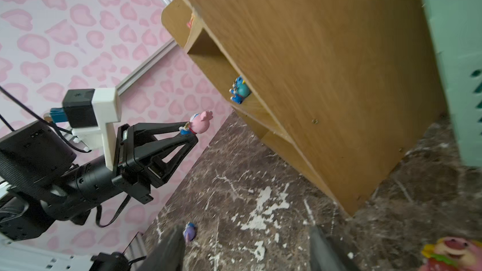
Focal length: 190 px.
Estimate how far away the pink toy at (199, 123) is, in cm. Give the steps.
True size ≈ 4.8 cm
Opposite edges: (179, 129), (210, 120)
Size in the image = √((210 − 179)² + (129 − 120)²) = 32 px
Distance = focal length × true size ÷ size in the image = 190 × 4.8 ÷ 32 = 28.5 cm
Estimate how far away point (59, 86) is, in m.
0.629
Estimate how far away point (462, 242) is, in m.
0.188
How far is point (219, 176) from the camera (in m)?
0.629
